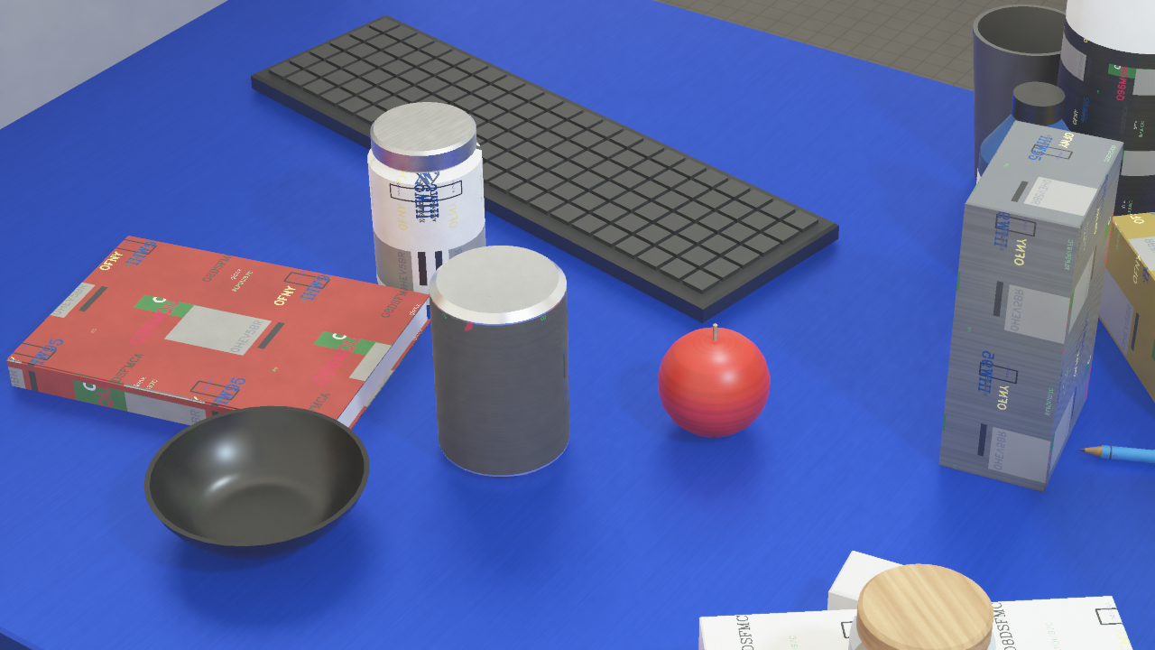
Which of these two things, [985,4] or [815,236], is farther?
[985,4]

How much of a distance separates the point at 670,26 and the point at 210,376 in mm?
547

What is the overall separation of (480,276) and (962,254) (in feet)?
0.836

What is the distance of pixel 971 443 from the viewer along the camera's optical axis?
120.3cm

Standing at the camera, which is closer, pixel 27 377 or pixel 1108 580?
pixel 1108 580

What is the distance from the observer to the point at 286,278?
1.350 meters

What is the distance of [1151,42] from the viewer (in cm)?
128.1

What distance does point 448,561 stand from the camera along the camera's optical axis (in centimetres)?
116.1

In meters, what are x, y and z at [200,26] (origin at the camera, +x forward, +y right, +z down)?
(1.673, -0.286, -0.226)

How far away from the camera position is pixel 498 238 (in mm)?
1420

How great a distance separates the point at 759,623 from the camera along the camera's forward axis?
1.056 metres

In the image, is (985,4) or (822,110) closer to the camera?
(822,110)

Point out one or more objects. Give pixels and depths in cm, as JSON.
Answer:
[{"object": "book", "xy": [218, 337], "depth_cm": 129.9}, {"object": "can", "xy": [501, 360], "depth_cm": 116.7}]

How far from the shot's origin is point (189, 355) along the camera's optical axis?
50.58 inches

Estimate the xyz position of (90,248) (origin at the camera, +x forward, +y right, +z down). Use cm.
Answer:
(141.7, -31.3, -4.9)

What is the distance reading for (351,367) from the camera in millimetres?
1272

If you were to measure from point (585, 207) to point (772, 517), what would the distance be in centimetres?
31.0

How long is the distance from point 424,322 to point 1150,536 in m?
0.446
